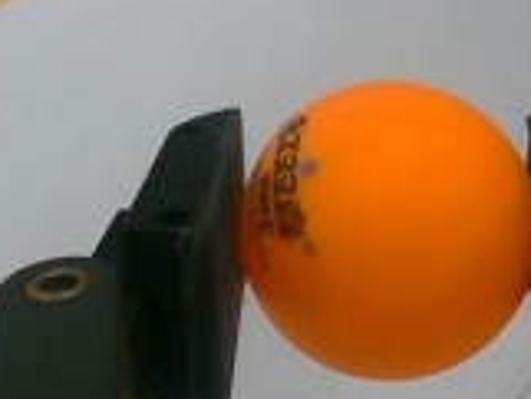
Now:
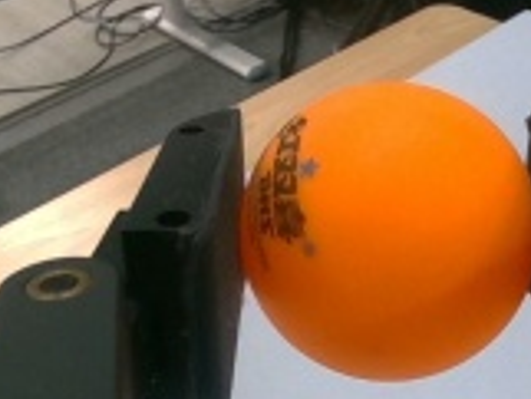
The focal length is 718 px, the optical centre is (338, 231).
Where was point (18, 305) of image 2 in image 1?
on the gripper
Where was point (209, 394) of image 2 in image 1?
on the gripper
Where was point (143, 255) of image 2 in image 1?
on the gripper
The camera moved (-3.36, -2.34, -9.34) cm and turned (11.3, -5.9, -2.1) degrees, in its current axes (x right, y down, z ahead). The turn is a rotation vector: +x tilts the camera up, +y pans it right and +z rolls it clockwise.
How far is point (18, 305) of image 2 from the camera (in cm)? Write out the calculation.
Match in image 1: it moves with the camera, so can't triangulate
Depth ≈ 7.2 cm
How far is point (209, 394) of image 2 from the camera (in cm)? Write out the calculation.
Match in image 1: it moves with the camera, so can't triangulate
Depth ≈ 8.7 cm
